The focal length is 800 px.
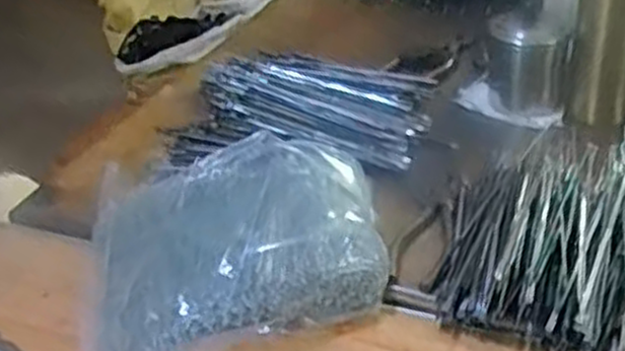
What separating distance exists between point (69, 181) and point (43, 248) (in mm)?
104

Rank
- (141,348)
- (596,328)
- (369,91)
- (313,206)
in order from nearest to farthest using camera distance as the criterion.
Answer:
(596,328)
(141,348)
(313,206)
(369,91)

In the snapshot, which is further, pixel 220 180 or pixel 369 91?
pixel 369 91

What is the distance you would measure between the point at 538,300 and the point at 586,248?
0.212 ft

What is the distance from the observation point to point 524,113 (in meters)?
0.83

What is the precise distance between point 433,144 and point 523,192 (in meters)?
0.15

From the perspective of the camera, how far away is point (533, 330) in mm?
546

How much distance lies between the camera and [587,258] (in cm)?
56.9

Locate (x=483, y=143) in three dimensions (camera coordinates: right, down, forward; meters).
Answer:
(0.168, -0.031, 0.775)

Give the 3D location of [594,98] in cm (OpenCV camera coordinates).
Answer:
(28.7, -7.8, 79.8)

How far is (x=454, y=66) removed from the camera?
927 millimetres

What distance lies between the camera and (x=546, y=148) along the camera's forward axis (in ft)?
2.29

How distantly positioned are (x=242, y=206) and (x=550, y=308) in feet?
0.84

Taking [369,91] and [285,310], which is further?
[369,91]

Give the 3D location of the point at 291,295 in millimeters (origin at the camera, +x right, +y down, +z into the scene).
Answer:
(-15, 87, 574)

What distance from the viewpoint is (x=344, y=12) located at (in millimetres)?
1122

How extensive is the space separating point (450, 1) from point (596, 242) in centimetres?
58.0

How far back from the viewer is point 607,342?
1.726ft

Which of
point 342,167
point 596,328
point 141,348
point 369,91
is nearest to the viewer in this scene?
point 596,328

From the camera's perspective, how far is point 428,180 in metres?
0.71

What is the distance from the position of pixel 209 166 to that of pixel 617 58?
1.352 feet

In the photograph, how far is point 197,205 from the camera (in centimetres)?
67.5
